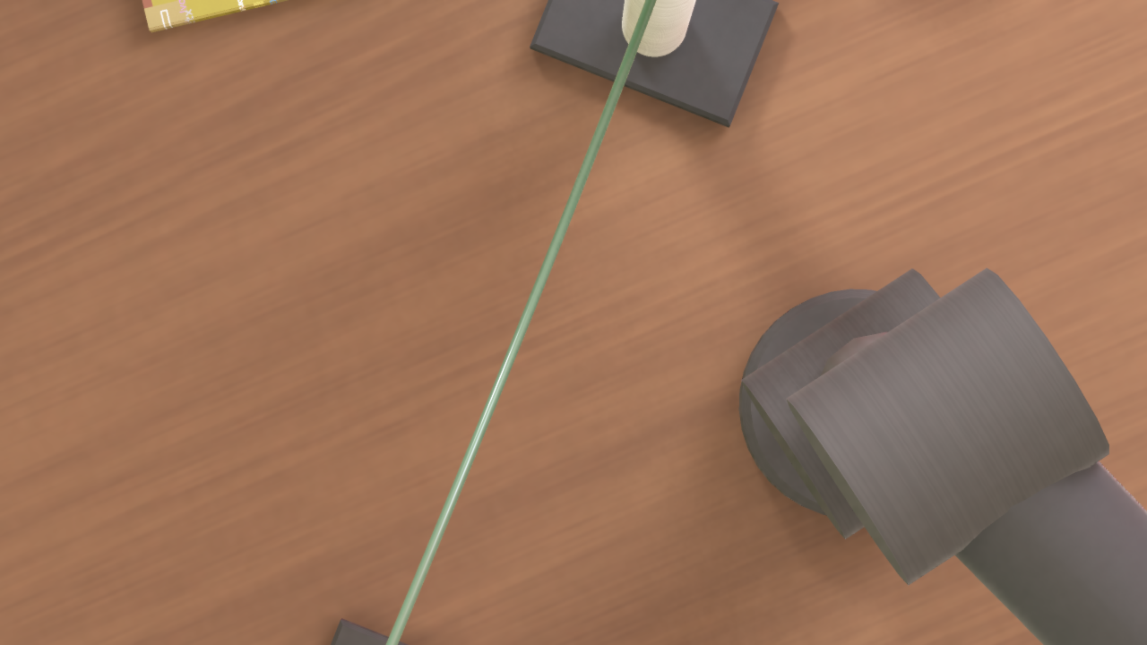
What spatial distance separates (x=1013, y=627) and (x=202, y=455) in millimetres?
375

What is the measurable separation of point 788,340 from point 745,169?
0.287ft

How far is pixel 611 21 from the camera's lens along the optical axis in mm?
1780

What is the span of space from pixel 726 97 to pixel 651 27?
0.451 feet

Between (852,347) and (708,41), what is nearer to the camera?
(852,347)

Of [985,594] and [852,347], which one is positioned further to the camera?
[985,594]

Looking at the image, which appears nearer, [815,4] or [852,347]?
[852,347]

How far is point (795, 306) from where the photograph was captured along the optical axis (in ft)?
5.779

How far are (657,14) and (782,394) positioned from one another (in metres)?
0.162

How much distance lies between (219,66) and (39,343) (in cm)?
14.9

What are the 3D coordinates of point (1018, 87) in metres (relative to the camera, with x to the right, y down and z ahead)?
(0.202, -0.107, 1.795)

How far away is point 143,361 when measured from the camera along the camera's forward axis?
5.878 feet

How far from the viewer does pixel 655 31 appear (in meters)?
1.664

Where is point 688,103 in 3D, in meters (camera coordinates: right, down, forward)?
(0.052, -0.099, 1.779)

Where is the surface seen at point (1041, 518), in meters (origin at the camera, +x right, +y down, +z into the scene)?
(0.163, 0.068, 1.380)

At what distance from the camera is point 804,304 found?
1761mm

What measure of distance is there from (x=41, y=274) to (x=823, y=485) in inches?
15.87

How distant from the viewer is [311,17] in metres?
1.795

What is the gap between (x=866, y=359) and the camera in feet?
4.528

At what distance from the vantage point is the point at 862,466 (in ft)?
4.450

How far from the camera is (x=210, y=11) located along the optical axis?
70.27 inches
